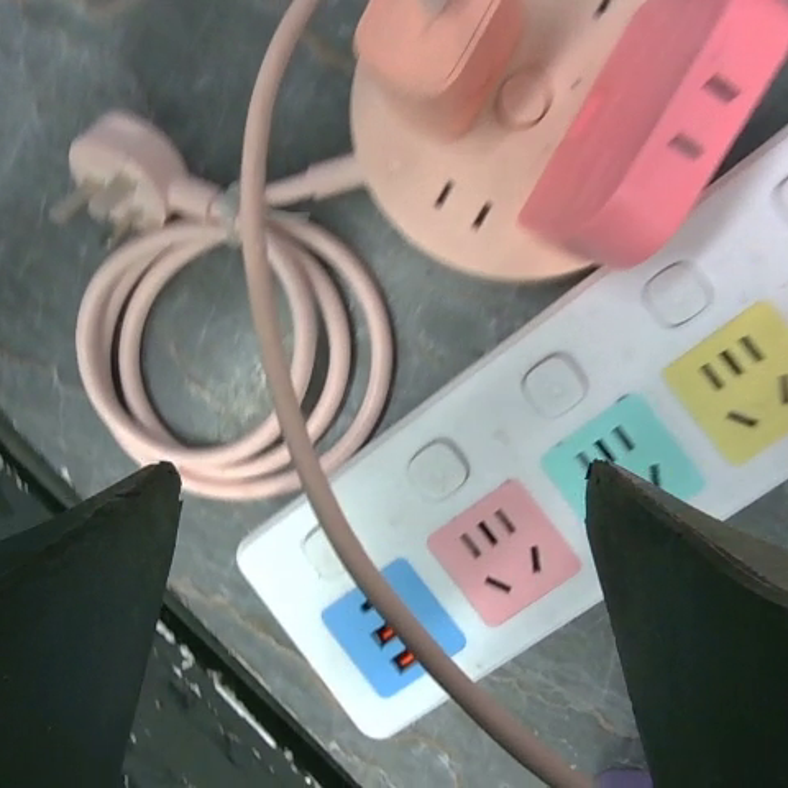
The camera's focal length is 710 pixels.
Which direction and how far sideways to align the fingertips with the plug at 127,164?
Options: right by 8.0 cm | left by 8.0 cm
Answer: left by 8.0 cm
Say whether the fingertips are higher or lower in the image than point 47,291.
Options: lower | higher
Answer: lower
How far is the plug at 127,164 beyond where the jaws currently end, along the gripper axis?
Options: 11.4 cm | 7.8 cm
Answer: 11.4 cm
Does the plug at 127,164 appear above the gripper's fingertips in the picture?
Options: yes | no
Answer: yes
